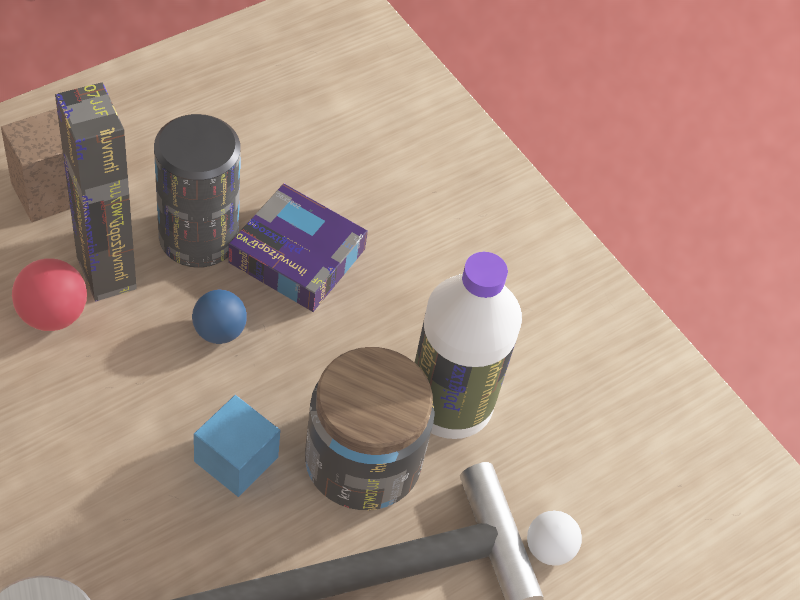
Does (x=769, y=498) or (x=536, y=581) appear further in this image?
(x=769, y=498)

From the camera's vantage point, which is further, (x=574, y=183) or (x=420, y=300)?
(x=574, y=183)

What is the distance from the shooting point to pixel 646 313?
1190mm

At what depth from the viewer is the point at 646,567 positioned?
105.7 cm

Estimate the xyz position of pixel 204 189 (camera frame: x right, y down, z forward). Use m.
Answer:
(-0.149, -0.084, 1.079)

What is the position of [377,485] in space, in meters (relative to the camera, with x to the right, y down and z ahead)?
(-0.016, 0.134, 1.020)

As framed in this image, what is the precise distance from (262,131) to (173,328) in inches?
8.74

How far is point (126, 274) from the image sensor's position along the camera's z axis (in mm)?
1125

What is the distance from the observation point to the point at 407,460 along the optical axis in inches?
39.57

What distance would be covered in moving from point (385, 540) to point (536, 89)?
1.37 metres

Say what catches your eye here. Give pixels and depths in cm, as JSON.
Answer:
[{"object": "ball", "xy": [49, 294], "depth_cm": 107.5}]

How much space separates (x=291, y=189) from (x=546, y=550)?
376mm

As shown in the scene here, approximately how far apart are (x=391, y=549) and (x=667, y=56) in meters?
1.54

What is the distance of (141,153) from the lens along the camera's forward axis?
1228 mm

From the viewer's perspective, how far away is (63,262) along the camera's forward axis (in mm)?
1097

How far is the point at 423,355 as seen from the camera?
41.02 inches

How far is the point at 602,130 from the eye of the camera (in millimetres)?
2254

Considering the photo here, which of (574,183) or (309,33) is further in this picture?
(574,183)
